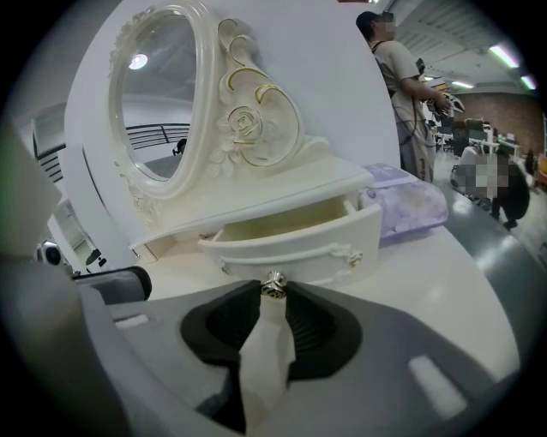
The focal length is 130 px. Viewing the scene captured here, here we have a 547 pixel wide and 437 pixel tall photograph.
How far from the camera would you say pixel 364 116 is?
164 mm

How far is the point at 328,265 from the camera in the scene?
10.6cm

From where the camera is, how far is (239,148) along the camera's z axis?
0.689 ft

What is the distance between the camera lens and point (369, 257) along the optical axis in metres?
0.105

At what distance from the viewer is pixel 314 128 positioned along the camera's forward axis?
7.58 inches

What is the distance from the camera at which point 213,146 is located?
221mm

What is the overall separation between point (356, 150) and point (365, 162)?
0.099 feet

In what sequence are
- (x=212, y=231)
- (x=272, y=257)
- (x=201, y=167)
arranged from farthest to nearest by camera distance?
(x=212, y=231), (x=201, y=167), (x=272, y=257)

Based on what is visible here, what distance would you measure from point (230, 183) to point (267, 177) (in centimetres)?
8.6

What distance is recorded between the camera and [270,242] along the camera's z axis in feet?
0.335

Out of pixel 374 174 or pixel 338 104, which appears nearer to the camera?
pixel 374 174

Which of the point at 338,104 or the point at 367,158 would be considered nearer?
the point at 338,104

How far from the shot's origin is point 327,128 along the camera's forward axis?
18.9 cm

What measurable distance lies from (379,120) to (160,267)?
635 mm

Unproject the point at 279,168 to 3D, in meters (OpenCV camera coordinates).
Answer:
(0.010, -0.089, 0.221)

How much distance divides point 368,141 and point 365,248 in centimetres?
21.0

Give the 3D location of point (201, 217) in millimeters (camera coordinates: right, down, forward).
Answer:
(-98, -2, 162)
